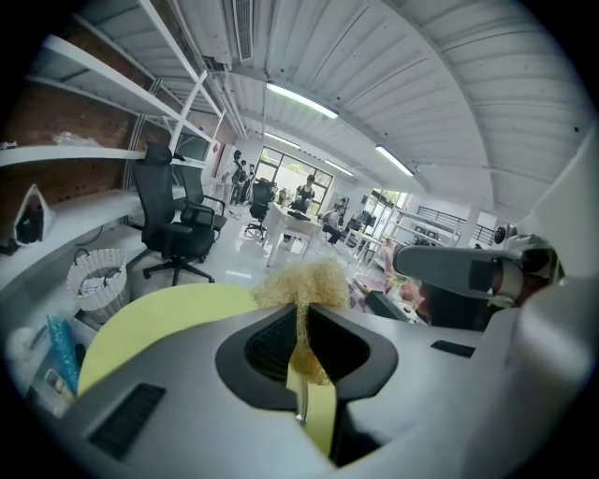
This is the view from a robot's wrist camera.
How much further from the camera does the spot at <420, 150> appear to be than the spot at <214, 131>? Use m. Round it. 0.3
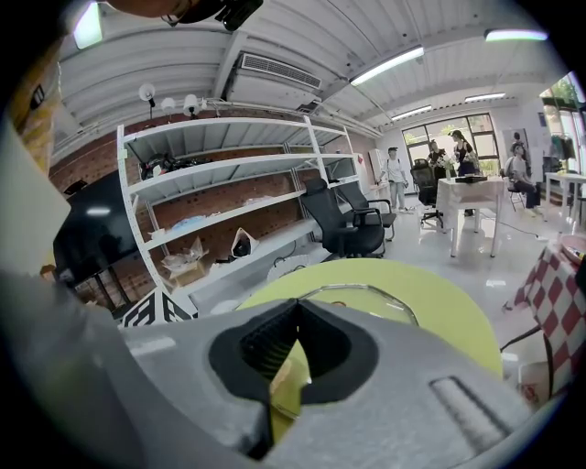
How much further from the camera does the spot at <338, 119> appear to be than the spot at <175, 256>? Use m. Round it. 1.8
